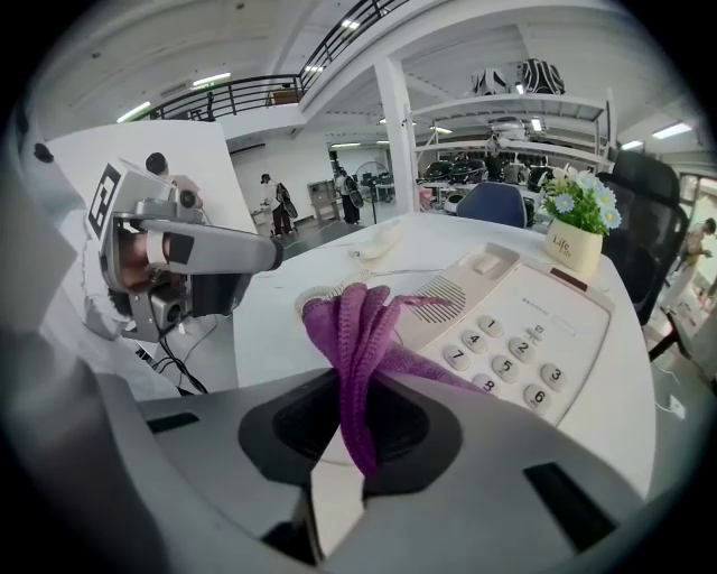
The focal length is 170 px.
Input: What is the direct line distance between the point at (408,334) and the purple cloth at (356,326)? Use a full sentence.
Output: The estimated distance from the purple cloth at (356,326) to the point at (408,334) is 5.8 centimetres.
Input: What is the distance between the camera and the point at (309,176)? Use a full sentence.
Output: The point at (309,176) is at a depth of 422.5 centimetres.
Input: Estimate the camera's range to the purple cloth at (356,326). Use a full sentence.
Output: In camera coordinates, the purple cloth at (356,326) has a depth of 10.0 centimetres.
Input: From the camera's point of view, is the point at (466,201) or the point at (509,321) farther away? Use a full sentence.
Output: Checking the point at (509,321) against the point at (466,201), the farther from the camera turns out to be the point at (466,201).
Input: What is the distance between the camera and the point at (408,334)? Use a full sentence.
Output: Along the camera's viewing axis, the point at (408,334) is 13.5 centimetres out.
